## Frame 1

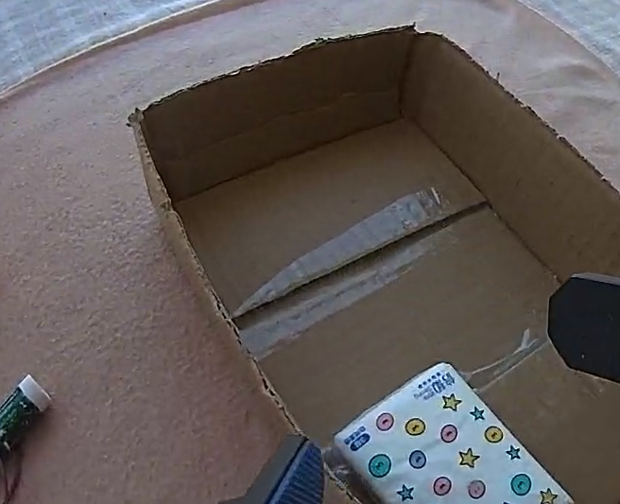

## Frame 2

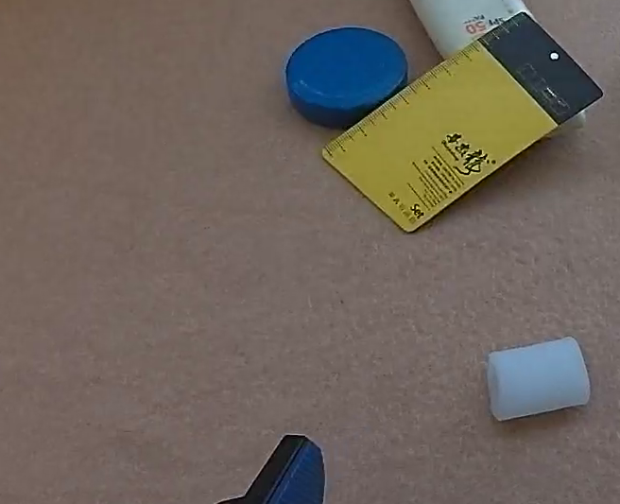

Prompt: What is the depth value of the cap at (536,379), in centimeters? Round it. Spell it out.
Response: Sixteen centimetres

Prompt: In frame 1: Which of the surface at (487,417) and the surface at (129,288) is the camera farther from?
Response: The surface at (129,288)

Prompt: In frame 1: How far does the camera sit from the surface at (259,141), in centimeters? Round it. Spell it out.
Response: Thirty-one centimetres

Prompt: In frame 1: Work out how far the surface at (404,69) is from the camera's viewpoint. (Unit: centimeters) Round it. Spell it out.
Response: Thirty-two centimetres

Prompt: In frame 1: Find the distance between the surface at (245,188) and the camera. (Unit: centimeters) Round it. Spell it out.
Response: Thirty-one centimetres

